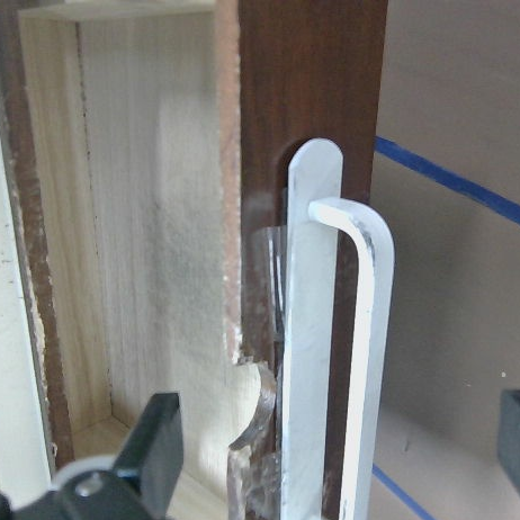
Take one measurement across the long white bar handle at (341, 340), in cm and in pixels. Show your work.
Real size ≈ 3.7 cm
Edges: (285, 339), (384, 342)
Size in pixels = √((384 - 285)² + (342 - 339)²) = 99 px
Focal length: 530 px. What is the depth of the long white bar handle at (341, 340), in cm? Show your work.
Depth = focal length × real size / size in pixels = 530 × 3.7 / 99 = 19.8 cm
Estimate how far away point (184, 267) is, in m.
0.318
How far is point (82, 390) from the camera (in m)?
0.399
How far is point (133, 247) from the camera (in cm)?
35.3
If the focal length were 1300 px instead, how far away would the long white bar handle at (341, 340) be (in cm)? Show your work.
Depth = focal length × real size / size in pixels = 1300 × 3.7 / 99 = 48.6 cm
